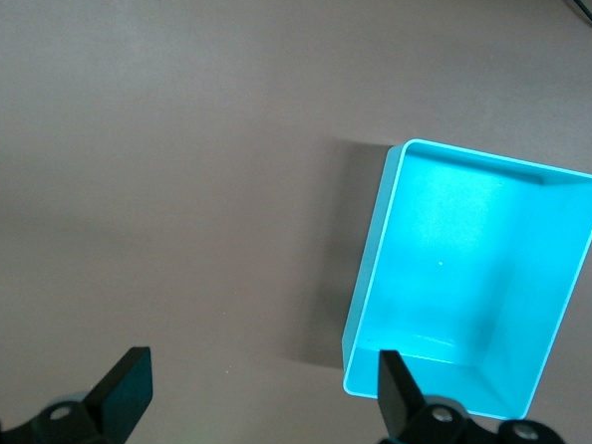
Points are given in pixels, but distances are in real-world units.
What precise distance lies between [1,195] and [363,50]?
20.75 inches

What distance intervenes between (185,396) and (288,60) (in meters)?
0.518

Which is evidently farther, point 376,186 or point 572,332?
point 572,332

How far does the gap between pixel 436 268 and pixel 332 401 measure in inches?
10.36

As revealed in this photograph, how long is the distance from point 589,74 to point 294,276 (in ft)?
1.559

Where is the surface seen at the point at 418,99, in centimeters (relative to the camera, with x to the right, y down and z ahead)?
(16.0, -16.2, 50.3)

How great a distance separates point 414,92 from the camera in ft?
1.644

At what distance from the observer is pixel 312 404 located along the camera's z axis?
604 mm

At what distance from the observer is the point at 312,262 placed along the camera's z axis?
552 millimetres

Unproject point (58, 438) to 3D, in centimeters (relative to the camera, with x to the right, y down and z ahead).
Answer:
(-6.0, 5.5, 9.6)

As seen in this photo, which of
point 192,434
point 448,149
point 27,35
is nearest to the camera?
point 448,149

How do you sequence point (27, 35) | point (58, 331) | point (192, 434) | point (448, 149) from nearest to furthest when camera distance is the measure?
point (448, 149)
point (27, 35)
point (58, 331)
point (192, 434)

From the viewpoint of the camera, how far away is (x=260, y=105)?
0.503 metres

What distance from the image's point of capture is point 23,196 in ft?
1.726

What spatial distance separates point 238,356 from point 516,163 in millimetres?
457

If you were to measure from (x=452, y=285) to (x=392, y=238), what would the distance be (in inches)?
4.60

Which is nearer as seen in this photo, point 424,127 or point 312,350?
point 424,127

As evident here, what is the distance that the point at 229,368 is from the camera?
0.589 metres

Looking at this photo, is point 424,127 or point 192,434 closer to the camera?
point 424,127

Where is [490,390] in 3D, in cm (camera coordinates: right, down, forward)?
(27.4, 23.7, 54.1)

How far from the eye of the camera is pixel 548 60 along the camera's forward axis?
0.494 meters

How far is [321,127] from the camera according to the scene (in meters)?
0.510

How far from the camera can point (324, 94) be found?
501 mm
